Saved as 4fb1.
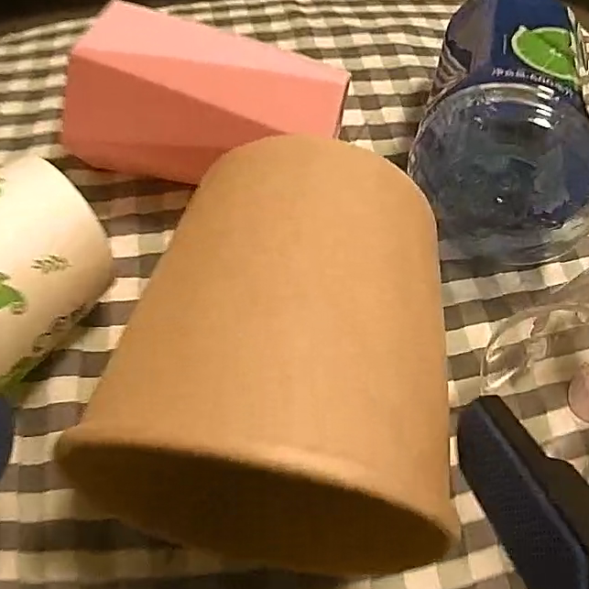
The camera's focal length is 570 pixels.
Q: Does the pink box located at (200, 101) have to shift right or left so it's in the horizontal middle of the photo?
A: right
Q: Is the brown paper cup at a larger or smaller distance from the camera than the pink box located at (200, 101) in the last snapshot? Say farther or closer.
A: closer
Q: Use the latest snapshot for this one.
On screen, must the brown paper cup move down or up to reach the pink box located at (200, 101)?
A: up
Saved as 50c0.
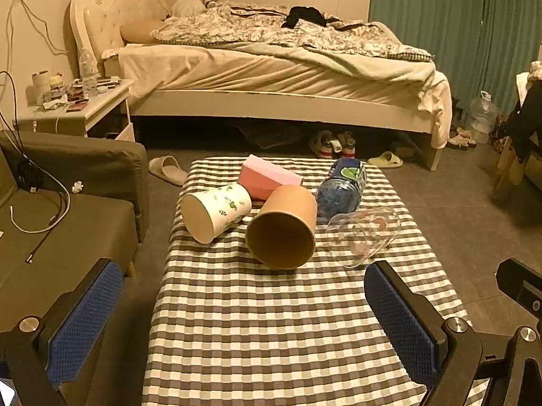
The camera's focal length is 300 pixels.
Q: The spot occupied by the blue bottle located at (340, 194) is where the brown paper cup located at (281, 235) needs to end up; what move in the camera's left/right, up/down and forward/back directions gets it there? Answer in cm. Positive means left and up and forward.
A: [-9.5, +5.1, +4.5]
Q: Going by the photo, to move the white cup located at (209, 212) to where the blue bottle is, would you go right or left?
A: right
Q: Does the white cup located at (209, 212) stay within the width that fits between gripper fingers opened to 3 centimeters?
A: Nope
